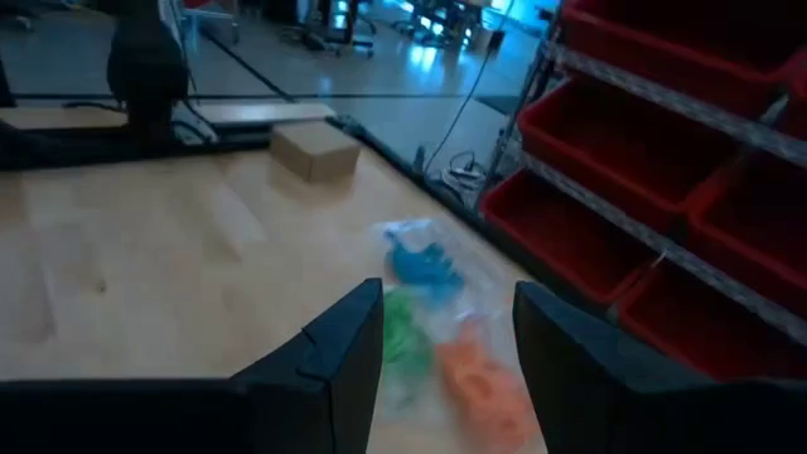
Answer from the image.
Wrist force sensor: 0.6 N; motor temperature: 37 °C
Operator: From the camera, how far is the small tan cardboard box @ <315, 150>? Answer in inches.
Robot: 25.1in
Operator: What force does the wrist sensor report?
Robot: The wrist sensor reports a force of 0.6 N.
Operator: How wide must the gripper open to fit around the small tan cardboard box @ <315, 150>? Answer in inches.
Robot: 5.8in
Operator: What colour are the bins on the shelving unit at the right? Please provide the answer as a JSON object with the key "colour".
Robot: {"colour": "red"}
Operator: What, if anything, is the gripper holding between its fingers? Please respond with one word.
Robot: Nothing
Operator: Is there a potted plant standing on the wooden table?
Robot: No, there is not.
